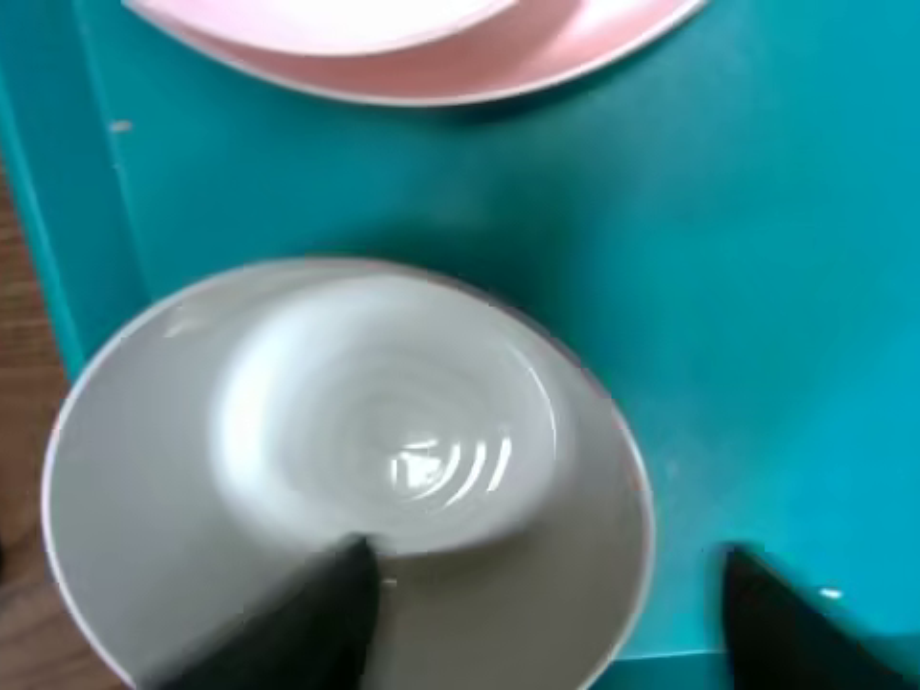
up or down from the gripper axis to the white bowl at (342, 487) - down
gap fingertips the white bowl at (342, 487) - 0.092 m
